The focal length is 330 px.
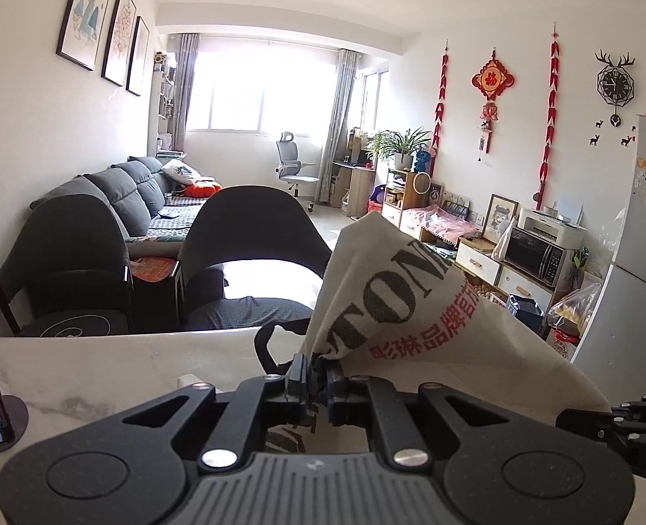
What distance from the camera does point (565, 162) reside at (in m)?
1.789

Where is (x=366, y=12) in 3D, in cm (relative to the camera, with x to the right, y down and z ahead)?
(52.6, -294.3, 296.7)

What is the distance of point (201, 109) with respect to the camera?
13.923 feet

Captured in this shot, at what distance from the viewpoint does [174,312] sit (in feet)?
2.663

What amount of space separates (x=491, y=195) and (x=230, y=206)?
2.362 m

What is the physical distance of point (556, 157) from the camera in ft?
6.078

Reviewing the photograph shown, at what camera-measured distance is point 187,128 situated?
4.283 meters

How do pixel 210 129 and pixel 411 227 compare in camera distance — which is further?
pixel 210 129

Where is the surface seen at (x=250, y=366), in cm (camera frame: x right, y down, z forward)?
(-8.5, 12.1, 36.1)

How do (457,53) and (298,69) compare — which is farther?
(298,69)

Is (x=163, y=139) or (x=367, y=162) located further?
(x=367, y=162)

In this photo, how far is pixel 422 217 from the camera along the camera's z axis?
9.920ft

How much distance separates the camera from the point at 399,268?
0.460 feet

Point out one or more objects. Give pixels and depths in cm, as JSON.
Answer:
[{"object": "shopping bag", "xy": [415, 316], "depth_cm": 13.8}, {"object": "marble table", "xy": [104, 377], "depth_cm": 29.6}]

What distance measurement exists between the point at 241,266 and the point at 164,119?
2.765 m

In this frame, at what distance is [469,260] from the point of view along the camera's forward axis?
2415 mm

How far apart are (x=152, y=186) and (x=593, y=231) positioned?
332.5cm

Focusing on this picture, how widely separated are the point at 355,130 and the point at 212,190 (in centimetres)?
279.6
